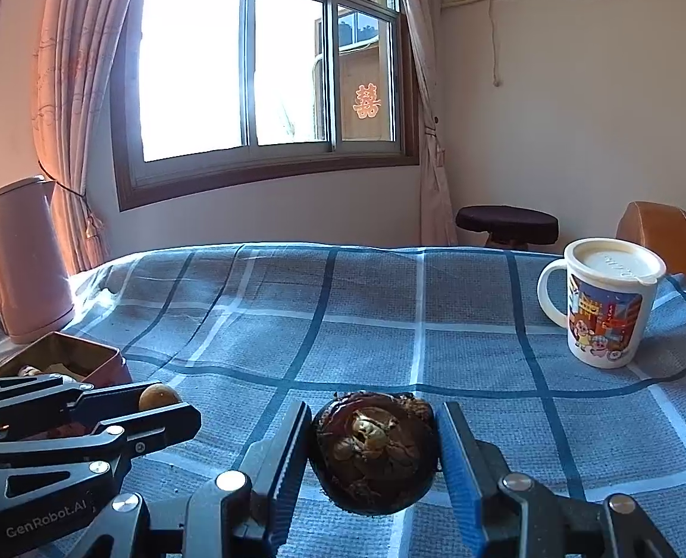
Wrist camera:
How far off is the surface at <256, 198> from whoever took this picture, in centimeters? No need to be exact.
152
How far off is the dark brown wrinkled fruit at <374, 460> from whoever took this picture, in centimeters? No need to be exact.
10
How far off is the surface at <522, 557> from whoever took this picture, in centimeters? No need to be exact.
5
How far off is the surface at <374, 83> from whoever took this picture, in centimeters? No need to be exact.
210
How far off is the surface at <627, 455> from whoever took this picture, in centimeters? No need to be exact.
16
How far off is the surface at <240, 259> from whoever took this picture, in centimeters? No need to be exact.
46
